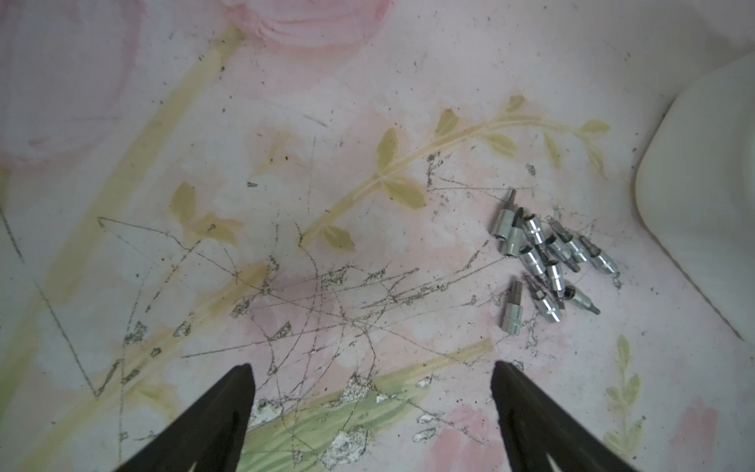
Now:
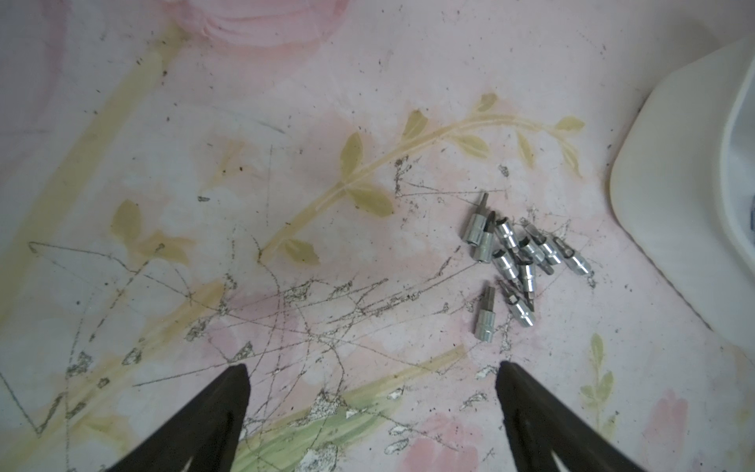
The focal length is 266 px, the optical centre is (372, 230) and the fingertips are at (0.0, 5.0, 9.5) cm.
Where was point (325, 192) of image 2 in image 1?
[362, 182]
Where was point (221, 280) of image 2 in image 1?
[265, 261]
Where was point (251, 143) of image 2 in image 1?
[297, 135]
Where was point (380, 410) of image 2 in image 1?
[409, 397]
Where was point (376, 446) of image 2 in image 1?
[405, 433]
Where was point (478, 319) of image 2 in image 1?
[505, 312]
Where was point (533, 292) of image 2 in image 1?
[561, 291]
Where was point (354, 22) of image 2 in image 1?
[392, 26]
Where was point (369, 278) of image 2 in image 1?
[401, 267]
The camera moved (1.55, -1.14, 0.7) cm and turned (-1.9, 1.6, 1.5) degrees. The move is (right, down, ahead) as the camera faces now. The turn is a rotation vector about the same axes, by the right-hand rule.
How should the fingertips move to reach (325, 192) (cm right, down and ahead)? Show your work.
In image 1: (362, 182)
Lens distortion: small
With the camera's turn undone = (362, 182) rotated by (1.9, -1.6, -1.5) degrees = (353, 173)
Parallax in x = 353 - 325 = 28 px
Pixels from centre = 353 - 372 = -19 px
Depth = (focal length * move right - pixels from centre * move ahead) / parallax = (266 * 1.55 - (-19) * 0.7) / 28 = (412.3 - (-13.3)) / 28 = 425.6 / 28 = 15.2 cm
Right of the camera ≈ -2.7 cm
Down from the camera ≈ -2.0 cm
From the fingertips = (right, down, depth) - fingertips = (-2.7, -2.0, 15.2) - (0.0, 5.0, 9.5) = (-2.7, -7.0, 5.7) cm
Between the fingers? no
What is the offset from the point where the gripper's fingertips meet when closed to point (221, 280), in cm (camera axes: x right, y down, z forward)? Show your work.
In image 1: (265, 261)
Lens distortion: small
With the camera's turn undone = (265, 261) rotated by (1.9, -1.6, -1.5) degrees = (257, 255)
Parallax in x = 257 - 221 = 36 px
Pixels from centre = 257 - 372 = -115 px
Depth = (focal length * move right - pixels from centre * move ahead) / parallax = (266 * 1.55 - (-115) * 0.7) / 36 = (412.3 - (-80.5)) / 36 = 492.8 / 36 = 13.7 cm
Right of the camera ≈ -7.8 cm
Down from the camera ≈ 2.4 cm
From the fingertips = (right, down, depth) - fingertips = (-7.8, 2.4, 13.7) - (0.0, 5.0, 9.5) = (-7.8, -2.6, 4.2) cm
Between the fingers? no
